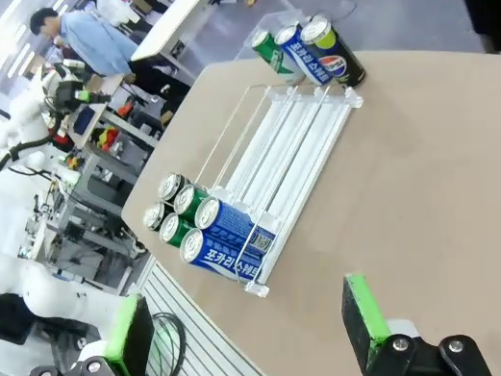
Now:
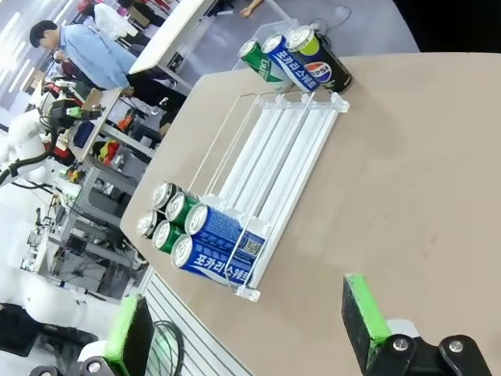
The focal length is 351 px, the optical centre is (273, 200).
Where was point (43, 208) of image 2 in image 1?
[42, 194]
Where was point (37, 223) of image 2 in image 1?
[35, 210]
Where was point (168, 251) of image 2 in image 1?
[177, 245]
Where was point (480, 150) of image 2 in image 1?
[496, 153]
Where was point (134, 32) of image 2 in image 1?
[135, 18]
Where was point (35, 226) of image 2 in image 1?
[32, 213]
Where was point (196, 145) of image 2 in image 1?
[202, 135]
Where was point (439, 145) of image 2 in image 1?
[455, 146]
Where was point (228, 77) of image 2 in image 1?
[235, 67]
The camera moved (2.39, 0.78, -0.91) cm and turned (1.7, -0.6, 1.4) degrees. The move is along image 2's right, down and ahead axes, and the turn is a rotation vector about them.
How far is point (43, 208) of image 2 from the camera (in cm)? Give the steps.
Match in image 1: (42, 194)
Lens distortion: too large to triangulate
Estimated depth ≈ 292.3 cm
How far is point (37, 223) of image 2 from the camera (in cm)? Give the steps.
Match in image 1: (35, 210)
Lens distortion: too large to triangulate
Estimated depth ≈ 259.8 cm
